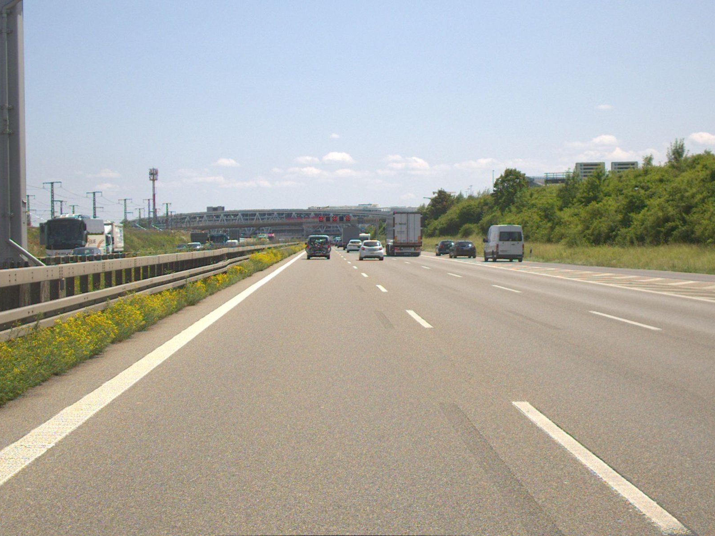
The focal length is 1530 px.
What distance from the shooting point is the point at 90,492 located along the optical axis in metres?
8.91

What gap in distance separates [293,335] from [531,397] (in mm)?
8910

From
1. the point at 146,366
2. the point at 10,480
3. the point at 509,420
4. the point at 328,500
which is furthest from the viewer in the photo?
the point at 146,366

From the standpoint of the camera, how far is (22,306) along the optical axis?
57.1ft

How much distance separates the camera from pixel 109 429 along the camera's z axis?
11.7m

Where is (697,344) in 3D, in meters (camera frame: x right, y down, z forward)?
(4.63, 1.03, 20.91)

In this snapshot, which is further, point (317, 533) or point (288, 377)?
point (288, 377)

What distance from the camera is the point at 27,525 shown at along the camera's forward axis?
25.7 ft

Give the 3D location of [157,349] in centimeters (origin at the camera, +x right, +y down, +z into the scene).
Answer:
(-257, 104, 1967)

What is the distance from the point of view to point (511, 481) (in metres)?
9.55

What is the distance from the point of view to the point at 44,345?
614 inches

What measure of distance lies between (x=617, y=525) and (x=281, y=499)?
1.93 meters

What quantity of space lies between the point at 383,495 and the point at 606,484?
143 centimetres

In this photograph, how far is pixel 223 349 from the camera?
64.8 ft

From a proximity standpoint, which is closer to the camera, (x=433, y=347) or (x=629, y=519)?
(x=629, y=519)

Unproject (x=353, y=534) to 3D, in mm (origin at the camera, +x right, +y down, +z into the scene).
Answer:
(-20, 1336, 7716)

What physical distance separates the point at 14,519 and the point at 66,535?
0.54 m

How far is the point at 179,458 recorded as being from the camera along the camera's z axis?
10179 millimetres

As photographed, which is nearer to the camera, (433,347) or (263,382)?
(263,382)

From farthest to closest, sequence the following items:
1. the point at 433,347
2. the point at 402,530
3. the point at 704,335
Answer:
the point at 704,335
the point at 433,347
the point at 402,530

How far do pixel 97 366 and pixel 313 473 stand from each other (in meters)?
8.16

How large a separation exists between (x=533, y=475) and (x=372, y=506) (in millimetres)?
1581

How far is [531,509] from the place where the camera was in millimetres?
8453
